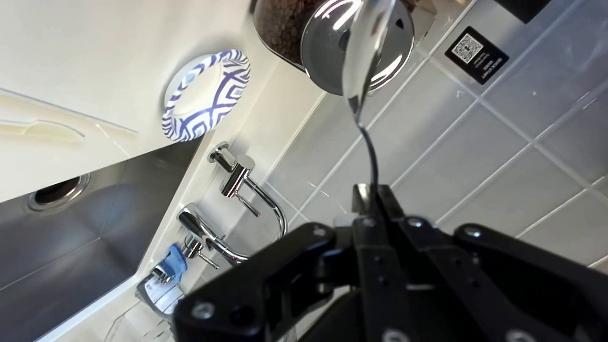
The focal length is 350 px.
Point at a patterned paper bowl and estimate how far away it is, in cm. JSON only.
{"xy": [206, 98], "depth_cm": 52.1}
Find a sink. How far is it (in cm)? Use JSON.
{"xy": [119, 213], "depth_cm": 92.1}
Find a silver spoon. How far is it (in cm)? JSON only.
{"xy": [359, 71], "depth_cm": 14.6}
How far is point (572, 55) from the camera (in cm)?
47.5
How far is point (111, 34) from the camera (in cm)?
31.9
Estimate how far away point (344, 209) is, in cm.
71.7
